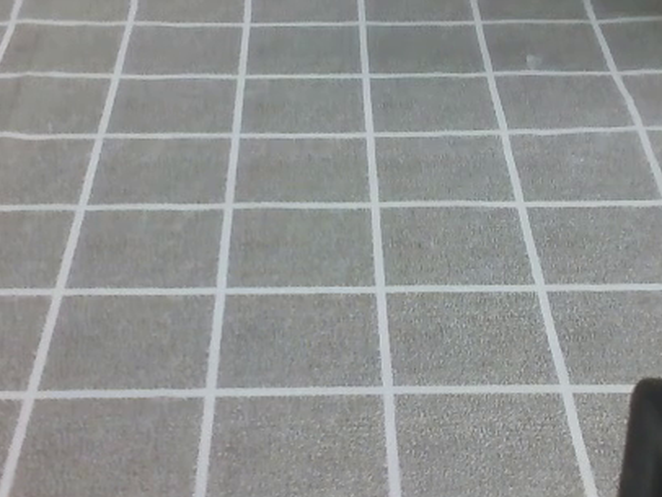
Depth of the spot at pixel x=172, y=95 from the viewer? approximately 0.381 metres
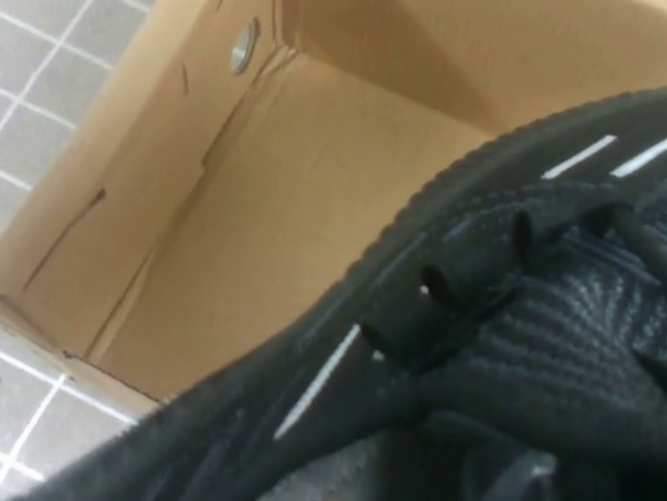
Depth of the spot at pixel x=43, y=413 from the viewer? approximately 0.382 metres
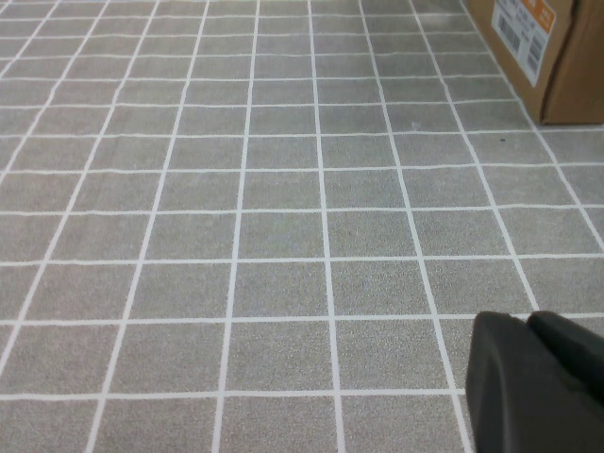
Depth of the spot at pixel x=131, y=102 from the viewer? approximately 0.423 metres
